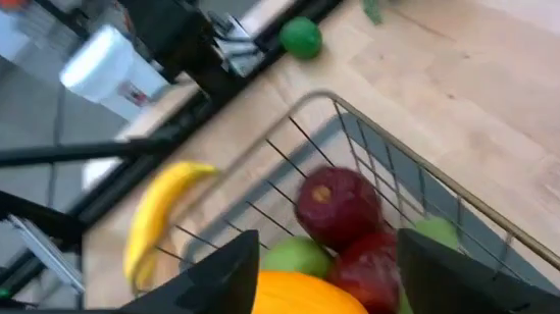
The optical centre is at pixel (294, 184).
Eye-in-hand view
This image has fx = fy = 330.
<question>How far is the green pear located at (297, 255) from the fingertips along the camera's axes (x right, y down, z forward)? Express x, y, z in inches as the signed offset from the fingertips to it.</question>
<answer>(-0.3, 1.5, 6.2)</answer>
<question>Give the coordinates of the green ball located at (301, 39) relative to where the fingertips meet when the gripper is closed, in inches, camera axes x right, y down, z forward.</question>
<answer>(-0.1, -8.5, 13.3)</answer>
